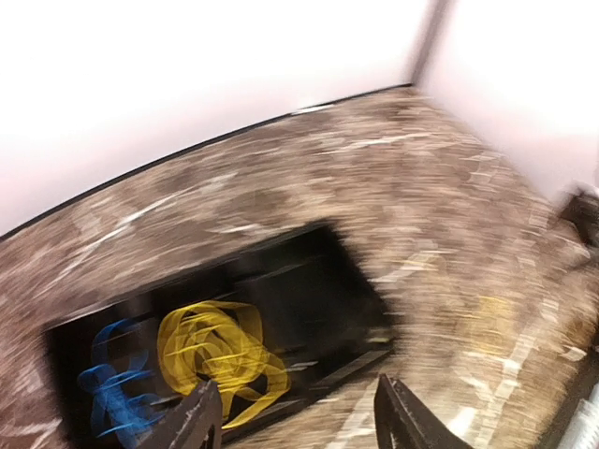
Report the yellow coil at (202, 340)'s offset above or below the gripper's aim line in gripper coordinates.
Move the gripper 16.0 cm down.
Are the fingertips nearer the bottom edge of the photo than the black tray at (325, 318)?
Yes.
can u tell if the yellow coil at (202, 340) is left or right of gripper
From what I can see, left.
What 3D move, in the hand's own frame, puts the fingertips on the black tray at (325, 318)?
Go 3.7 cm right, 17.3 cm down and 24.2 cm forward.
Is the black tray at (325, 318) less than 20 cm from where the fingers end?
No.
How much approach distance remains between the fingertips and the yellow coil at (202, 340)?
The yellow coil at (202, 340): 18.4 cm.
